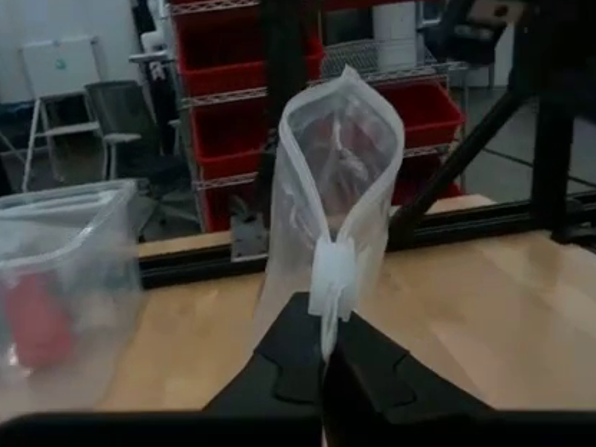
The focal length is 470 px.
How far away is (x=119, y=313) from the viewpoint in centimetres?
47.6

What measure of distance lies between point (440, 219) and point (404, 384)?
0.635 metres

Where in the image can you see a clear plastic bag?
[337,178]

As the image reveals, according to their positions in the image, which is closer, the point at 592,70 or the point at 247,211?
the point at 592,70

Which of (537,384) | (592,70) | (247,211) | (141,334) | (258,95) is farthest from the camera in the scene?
(258,95)

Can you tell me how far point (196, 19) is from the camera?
5.869ft

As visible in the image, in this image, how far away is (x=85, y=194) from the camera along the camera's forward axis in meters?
0.530

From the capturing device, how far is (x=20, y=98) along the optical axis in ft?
12.913

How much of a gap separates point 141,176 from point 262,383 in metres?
3.134

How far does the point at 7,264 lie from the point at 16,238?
17.2 cm

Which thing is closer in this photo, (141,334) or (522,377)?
(522,377)

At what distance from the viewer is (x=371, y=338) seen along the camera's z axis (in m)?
0.081

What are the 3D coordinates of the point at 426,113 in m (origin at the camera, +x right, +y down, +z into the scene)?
(0.557, -0.477, 2.060)

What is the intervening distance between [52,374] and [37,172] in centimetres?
403.5

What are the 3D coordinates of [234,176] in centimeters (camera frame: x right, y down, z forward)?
(-26.1, -18.8, 188.2)

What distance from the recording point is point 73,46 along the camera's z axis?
3.810 metres

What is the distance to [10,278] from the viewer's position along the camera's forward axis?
0.332 m

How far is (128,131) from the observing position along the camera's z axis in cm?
316.9
